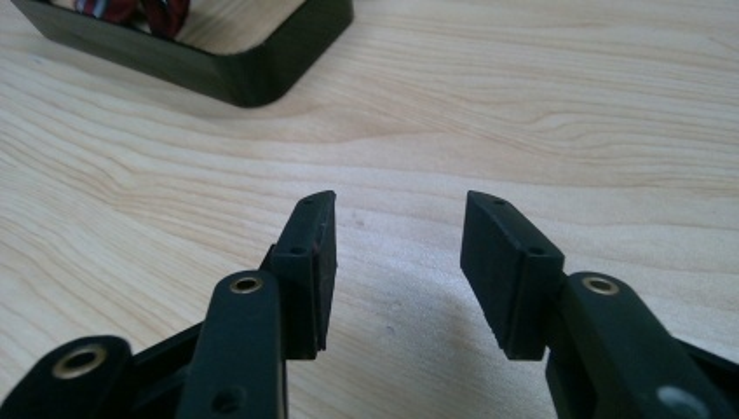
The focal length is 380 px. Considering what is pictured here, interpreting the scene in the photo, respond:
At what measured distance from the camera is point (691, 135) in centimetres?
14.8

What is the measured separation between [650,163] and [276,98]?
0.161 meters

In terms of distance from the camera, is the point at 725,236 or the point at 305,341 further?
the point at 725,236

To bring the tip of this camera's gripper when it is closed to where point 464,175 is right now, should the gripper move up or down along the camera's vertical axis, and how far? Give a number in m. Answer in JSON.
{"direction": "up", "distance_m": 0.020}

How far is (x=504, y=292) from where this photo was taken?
78mm

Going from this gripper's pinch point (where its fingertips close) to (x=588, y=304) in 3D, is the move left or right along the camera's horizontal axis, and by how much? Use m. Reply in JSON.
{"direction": "right", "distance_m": 0.028}

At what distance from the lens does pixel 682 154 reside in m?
0.144

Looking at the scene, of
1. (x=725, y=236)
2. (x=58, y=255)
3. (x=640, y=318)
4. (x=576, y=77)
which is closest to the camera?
(x=640, y=318)

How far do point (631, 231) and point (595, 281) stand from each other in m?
0.078

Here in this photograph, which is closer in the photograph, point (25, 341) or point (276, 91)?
point (25, 341)

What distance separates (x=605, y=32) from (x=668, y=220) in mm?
108

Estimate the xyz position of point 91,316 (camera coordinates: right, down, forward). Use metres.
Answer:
(-0.099, 0.039, 0.135)

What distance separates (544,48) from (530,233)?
0.146 m

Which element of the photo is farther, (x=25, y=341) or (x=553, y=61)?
(x=553, y=61)

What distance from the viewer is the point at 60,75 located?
219 mm

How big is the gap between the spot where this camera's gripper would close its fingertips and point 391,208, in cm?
3.4

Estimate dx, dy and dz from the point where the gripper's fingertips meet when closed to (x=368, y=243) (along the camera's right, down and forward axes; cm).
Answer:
(-0.9, 0.6, 2.6)

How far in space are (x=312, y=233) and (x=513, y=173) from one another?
9.8 centimetres

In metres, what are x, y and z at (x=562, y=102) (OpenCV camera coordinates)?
(0.084, -0.047, 0.165)

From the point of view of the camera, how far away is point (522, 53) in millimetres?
185

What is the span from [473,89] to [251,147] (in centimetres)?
10.5

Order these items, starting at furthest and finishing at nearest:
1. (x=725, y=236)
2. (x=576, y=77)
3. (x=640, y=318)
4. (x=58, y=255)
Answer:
(x=576, y=77) → (x=58, y=255) → (x=725, y=236) → (x=640, y=318)

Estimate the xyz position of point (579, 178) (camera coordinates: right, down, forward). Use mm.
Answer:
(80, -11, 143)

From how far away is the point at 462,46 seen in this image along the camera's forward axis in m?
0.192

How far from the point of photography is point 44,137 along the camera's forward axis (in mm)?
190

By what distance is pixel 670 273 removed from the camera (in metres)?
0.121

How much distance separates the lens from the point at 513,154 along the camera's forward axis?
15.2 centimetres
